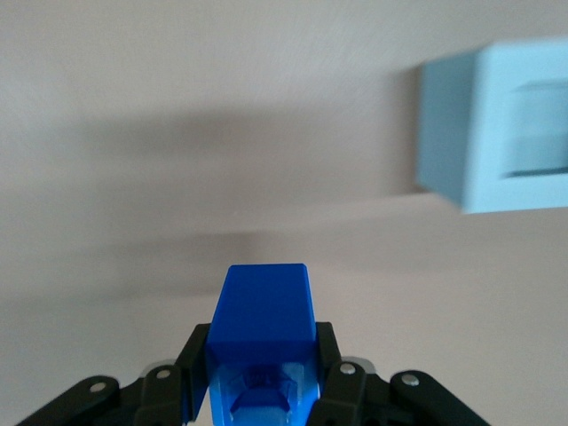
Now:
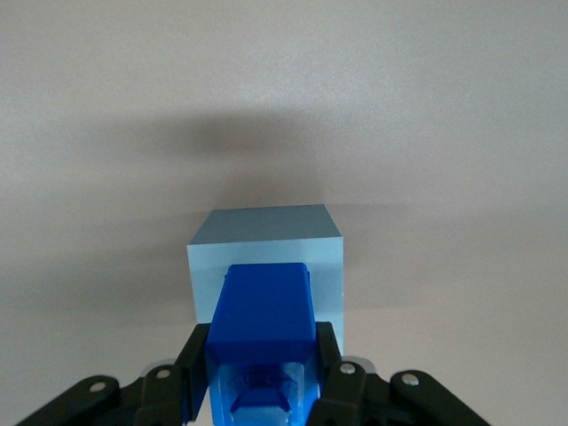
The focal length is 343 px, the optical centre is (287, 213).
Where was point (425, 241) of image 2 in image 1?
out of view
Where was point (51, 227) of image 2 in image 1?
[246, 89]
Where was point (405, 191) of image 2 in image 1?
out of view
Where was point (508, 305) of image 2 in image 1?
out of view
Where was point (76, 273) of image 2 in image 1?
[267, 144]
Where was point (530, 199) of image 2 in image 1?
out of view
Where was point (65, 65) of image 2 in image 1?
out of view
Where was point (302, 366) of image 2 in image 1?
moved
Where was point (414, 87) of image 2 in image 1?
out of view
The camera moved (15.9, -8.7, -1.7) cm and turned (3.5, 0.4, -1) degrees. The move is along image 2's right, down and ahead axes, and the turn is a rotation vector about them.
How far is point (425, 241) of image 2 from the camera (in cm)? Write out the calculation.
Same point in image 1: out of view, so can't triangulate
Depth by eye ≈ 28.1 cm
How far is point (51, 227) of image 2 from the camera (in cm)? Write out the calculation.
Same point in image 1: (246, 89)
Lens distortion: small
Corrected for the turn = (246, 89) rotated by (-3.5, -0.4, 1) degrees = (246, 111)
Shift in x = 246 - 51 = 195 px
Pixels from centre = 246 - 287 = -41 px
Depth = (focal length · move right - pixels from centre · move ahead) / shift = (343 · 15.9 - (-41) · (-1.7)) / 195 = (5453.7 - 69.7) / 195 = 5384 / 195 = 27.6 cm
